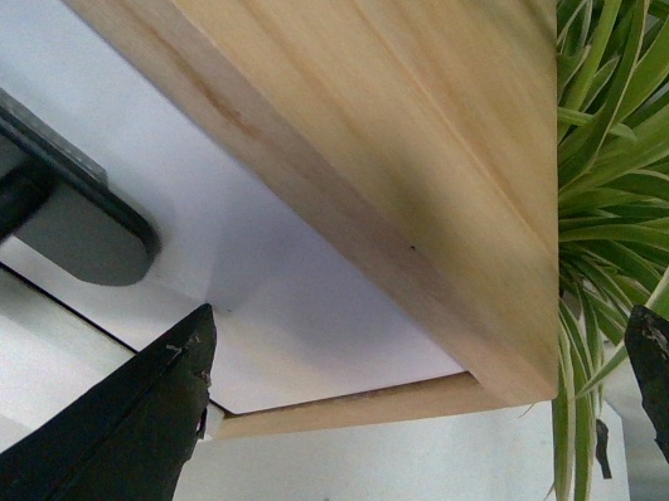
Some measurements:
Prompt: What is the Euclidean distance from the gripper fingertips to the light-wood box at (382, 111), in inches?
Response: 1.7

